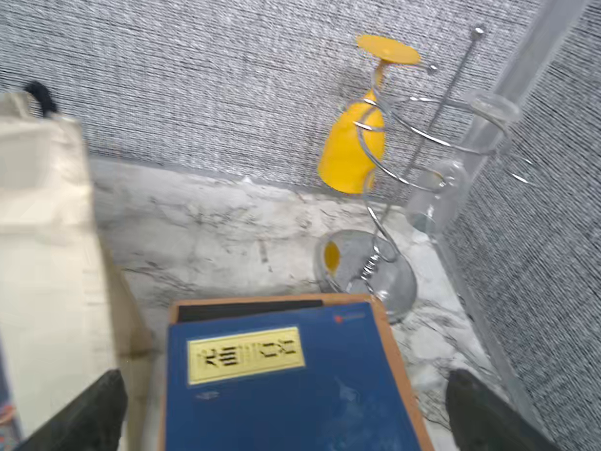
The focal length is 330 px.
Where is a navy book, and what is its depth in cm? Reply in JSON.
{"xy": [292, 416], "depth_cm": 25.1}
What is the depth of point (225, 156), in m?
0.560
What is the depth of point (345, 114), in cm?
39.0
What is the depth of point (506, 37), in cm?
45.8
